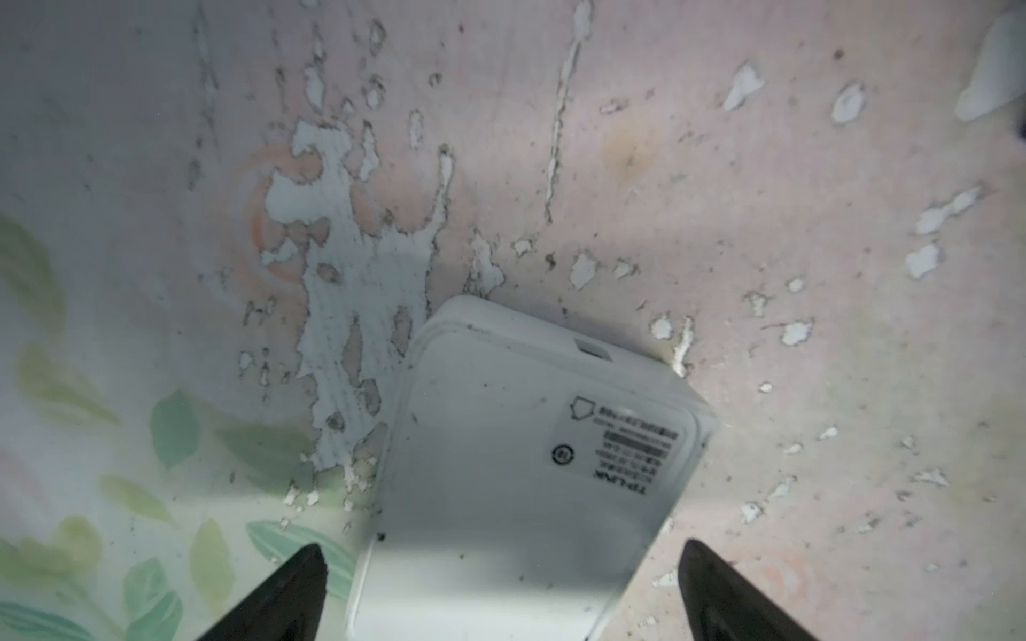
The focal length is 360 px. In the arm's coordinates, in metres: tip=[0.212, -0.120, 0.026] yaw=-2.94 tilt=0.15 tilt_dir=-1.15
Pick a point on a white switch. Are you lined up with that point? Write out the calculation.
White switch: pixel (528, 471)
Where the gripper would land: (496, 554)
Gap right in the picture ≈ 0.008 m
Gap up in the picture ≈ 0.024 m
Picture right, in the arm's axes = (cos(yaw), sin(yaw)) = (cos(-2.94), sin(-2.94)) = (-0.980, -0.200)
Picture up, in the arm's axes = (-sin(yaw), cos(yaw)) = (0.200, -0.980)
Move = gap right × picture right + gap up × picture up = 0.008 × (-0.980, -0.200) + 0.024 × (0.200, -0.980) = (-0.003, -0.025) m
Goal = tip + move = (0.212, -0.120) + (-0.003, -0.025) = (0.209, -0.145) m
Length of the move = √((-0.003)² + (-0.025)²) = 0.025 m
Lined up (within 0.02 m)? 0.025 ≥ 0.02, so no
